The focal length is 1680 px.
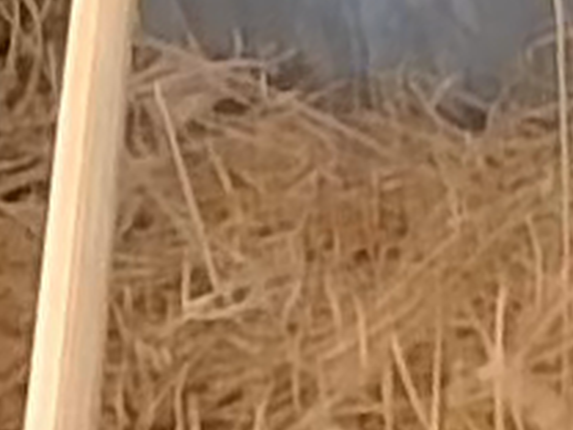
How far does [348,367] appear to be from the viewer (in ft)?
3.303

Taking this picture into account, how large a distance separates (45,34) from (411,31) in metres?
0.410

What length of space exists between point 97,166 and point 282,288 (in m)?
0.793

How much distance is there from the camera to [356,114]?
1319 millimetres

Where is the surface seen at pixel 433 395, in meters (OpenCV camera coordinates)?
(0.080, 0.098, 0.915)

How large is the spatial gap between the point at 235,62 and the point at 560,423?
0.639 meters

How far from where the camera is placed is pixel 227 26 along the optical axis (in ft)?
4.784

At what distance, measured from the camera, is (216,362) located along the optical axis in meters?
1.110

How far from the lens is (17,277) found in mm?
1332

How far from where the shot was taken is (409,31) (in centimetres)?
132.8

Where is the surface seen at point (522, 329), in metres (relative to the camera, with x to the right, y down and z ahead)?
(0.125, 0.061, 0.900)

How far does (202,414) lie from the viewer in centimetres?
106.4

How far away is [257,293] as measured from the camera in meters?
1.158

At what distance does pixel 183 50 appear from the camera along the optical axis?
4.800ft

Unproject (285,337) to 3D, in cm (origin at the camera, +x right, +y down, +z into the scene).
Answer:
(-0.1, 8.0, 110.8)
